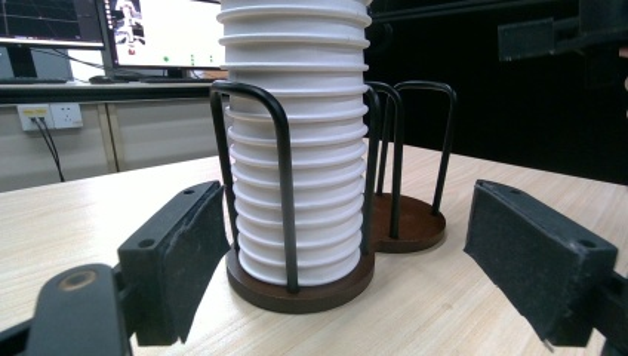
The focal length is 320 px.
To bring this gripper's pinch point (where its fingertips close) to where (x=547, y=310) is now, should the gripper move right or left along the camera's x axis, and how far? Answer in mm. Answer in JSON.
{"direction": "right", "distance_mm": 40}

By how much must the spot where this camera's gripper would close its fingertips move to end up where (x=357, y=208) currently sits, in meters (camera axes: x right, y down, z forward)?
(0.018, 0.011, 0.088)

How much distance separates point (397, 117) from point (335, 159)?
7.8 centimetres

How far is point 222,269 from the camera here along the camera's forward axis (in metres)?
0.231

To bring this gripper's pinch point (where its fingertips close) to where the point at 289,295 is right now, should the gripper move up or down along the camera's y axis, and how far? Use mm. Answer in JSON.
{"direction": "down", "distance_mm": 61}

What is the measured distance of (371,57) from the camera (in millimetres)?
1527

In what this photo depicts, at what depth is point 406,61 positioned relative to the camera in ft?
4.476

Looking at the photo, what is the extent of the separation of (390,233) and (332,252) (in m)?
0.079

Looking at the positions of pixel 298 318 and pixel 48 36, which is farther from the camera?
pixel 48 36

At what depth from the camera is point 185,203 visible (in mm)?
84

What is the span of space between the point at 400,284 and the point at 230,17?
7.56 inches

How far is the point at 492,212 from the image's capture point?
0.086 m

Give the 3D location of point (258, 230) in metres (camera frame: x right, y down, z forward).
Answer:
(-0.033, 0.031, 0.190)

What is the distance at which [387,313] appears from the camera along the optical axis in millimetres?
192

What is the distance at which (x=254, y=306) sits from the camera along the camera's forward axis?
19.7 cm

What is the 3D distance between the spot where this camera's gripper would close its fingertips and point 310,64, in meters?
0.076

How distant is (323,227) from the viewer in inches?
7.36

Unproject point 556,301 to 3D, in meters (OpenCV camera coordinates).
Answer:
(0.050, 0.025, 0.066)

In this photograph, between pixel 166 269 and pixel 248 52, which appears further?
pixel 248 52

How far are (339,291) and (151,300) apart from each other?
0.473ft

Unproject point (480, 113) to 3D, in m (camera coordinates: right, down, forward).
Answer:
(0.585, -0.228, 1.126)

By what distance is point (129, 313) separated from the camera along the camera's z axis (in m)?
0.063

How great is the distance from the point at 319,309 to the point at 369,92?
0.449 feet

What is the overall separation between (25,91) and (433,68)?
141.2cm

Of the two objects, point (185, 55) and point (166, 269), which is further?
point (185, 55)

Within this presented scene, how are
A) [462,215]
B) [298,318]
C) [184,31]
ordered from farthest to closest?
1. [184,31]
2. [462,215]
3. [298,318]

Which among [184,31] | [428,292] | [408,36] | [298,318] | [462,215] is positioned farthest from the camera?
[184,31]
